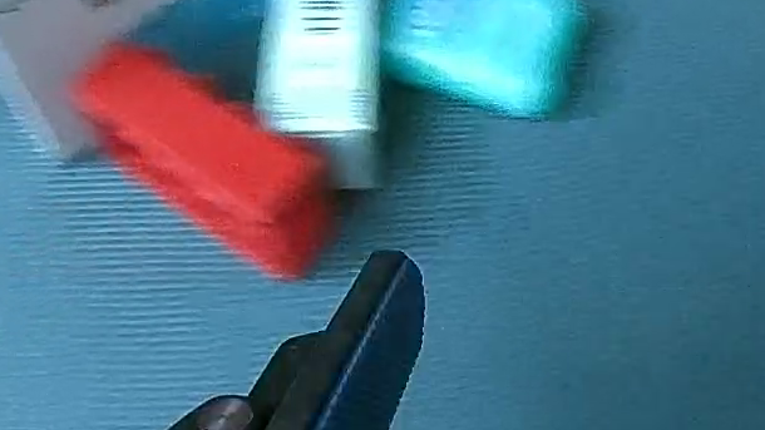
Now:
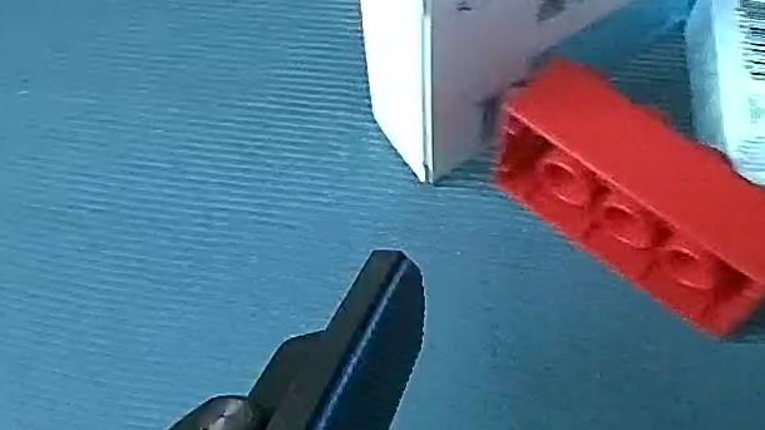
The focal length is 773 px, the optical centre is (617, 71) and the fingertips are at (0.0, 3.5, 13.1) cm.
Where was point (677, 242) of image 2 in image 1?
[210, 194]
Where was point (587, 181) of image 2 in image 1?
[148, 147]
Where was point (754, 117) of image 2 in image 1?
[292, 70]
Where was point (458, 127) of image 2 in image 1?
[66, 114]
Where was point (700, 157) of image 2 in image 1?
[225, 114]
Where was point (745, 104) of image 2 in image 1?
[286, 59]
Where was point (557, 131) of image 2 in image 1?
[115, 106]
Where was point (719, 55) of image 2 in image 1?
[275, 17]
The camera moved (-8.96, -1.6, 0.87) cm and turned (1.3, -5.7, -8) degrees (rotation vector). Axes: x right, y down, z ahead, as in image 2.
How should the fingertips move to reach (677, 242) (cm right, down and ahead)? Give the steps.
In image 1: (210, 194)
Lens distortion: too large to triangulate
Estimated depth ≈ 15.2 cm
Right of the camera = (x - centre x) · depth / focal length = (677 - 617) · 15.2 / 773 = 1.2 cm
Down from the camera = (y - centre y) · depth / focal length = (242 - 71) · 15.2 / 773 = 3.4 cm
From the fingertips = (right, down, depth) - fingertips = (1.2, 3.4, 15.2) - (0.0, 3.5, 13.1) = (1.2, -0.1, 2.1) cm
Between the fingers? no
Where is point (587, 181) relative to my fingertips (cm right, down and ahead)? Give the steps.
In image 1: (148, 147)
Lens distortion: too large to triangulate
Estimated depth ≈ 15.8 cm
Right of the camera = (x - centre x) · depth / focal length = (587 - 617) · 15.8 / 773 = -0.6 cm
Down from the camera = (y - centre y) · depth / focal length = (181 - 71) · 15.8 / 773 = 2.2 cm
From the fingertips = (right, down, depth) - fingertips = (-0.6, 2.2, 15.8) - (0.0, 3.5, 13.1) = (-0.6, -1.3, 2.7) cm
Between the fingers? no
